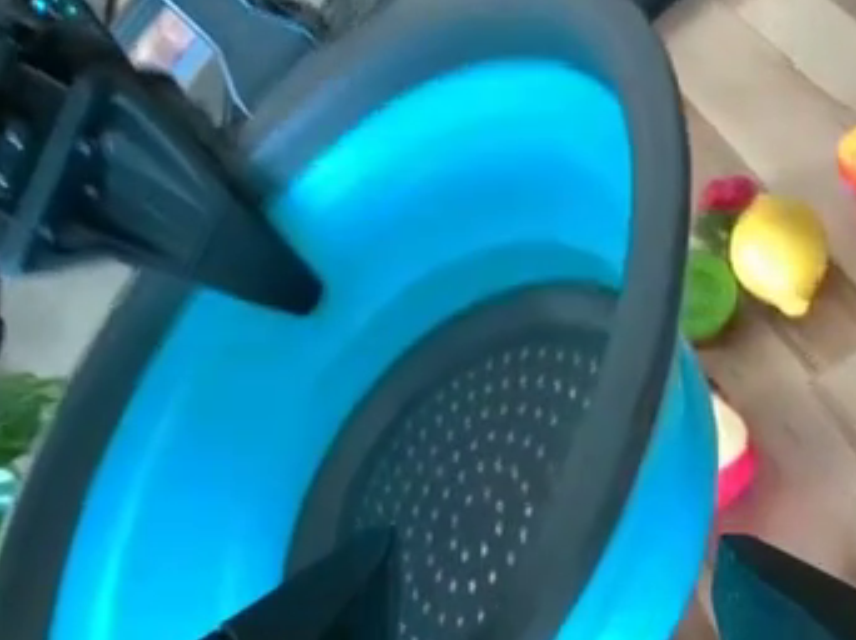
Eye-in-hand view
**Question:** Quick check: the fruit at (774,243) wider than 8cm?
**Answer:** No

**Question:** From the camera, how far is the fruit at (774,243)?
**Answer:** 36.8cm

